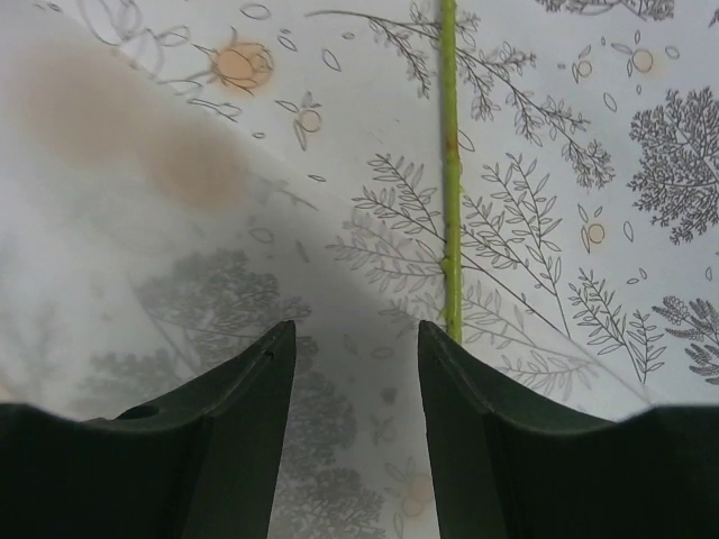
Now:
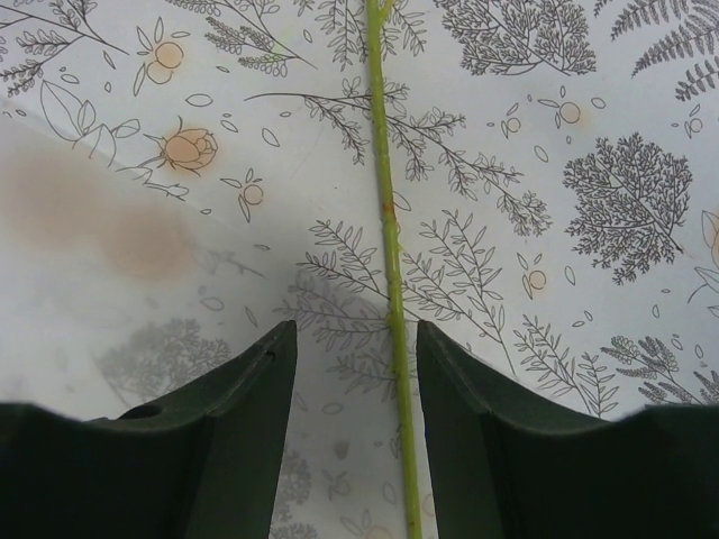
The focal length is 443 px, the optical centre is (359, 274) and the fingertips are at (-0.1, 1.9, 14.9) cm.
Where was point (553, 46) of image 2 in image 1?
out of view
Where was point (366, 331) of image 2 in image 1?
[421, 274]
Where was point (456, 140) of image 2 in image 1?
[525, 81]
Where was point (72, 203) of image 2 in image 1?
[111, 115]
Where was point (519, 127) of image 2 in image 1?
[590, 72]
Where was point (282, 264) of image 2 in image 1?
[337, 198]
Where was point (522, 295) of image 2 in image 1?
[580, 248]
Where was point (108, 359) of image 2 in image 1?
[148, 288]
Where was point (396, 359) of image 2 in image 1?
[449, 306]
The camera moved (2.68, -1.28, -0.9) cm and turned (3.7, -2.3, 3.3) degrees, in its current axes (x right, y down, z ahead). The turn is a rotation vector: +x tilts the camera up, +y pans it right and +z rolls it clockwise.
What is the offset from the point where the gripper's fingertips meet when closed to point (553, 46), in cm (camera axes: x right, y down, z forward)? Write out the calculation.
Match in image 1: out of view, so can't triangulate
Depth ≈ 18.5 cm
Right of the camera ≈ 8.2 cm
Down from the camera ≈ -9.7 cm
Offset = (right, down, depth) - fingertips = (8.2, -9.7, 18.5) - (-0.1, 1.9, 14.9) = (8.3, -11.6, 3.6) cm
Between the fingers? no
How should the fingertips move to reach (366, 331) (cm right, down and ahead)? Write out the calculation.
Match in image 1: (421, 274)
Lens distortion: small
Without the rotation = (421, 274) rotated by (-3.7, 2.3, -3.3) degrees = (440, 299)
Shift in x = 440 - 366 = 74 px
Pixels from centre = 440 - 359 = 81 px
Depth = (focal length × move right - pixels from centre × move ahead) / shift = (443 × 2.68 - 81 × (-0.9)) / 74 = (1187.24 - (-72.9)) / 74 = 1260.14 / 74 = 17.0 cm
Right of the camera = (x - centre x) × depth / focal length = (366 - 359) × 17.0 / 443 = 0.3 cm
Down from the camera = (y - centre y) × depth / focal length = (331 - 274) × 17.0 / 443 = 2.2 cm
Offset = (right, down, depth) - fingertips = (0.3, 2.2, 17.0) - (-0.1, 1.9, 14.9) = (0.4, 0.3, 2.1) cm
Between the fingers? maybe
